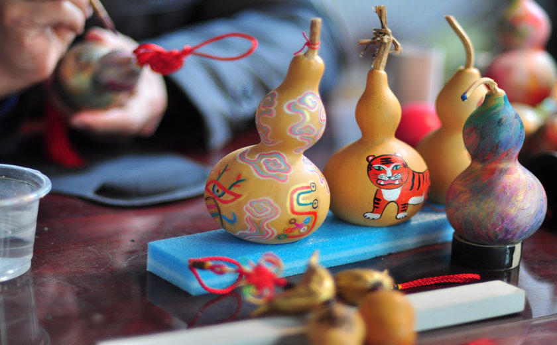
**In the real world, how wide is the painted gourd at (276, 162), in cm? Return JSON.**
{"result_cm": 7.8}

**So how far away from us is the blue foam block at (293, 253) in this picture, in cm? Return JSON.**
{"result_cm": 72.5}

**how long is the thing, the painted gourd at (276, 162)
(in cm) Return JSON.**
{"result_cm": 18.2}

